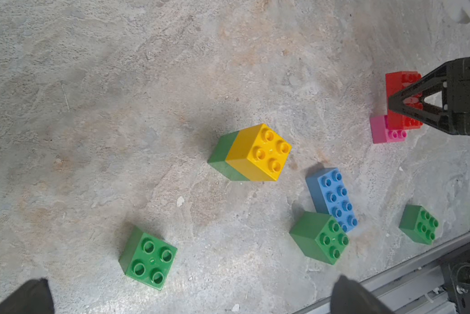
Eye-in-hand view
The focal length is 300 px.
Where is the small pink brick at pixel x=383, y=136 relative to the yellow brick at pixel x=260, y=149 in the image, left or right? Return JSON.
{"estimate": "right"}
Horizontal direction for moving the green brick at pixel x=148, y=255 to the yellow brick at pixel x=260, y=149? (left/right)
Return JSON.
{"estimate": "right"}
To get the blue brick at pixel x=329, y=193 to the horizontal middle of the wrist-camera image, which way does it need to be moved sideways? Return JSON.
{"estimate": "left"}
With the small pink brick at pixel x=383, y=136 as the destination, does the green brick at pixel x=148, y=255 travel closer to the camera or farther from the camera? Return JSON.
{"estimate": "farther"}
